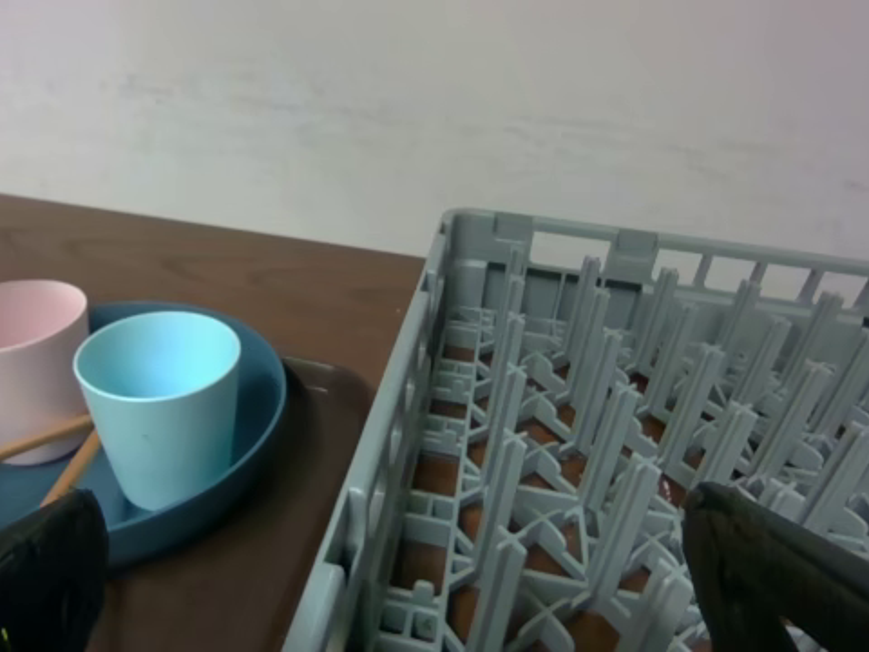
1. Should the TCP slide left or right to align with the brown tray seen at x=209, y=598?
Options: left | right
left
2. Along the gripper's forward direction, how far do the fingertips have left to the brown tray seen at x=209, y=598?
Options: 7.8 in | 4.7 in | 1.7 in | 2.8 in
4.7 in
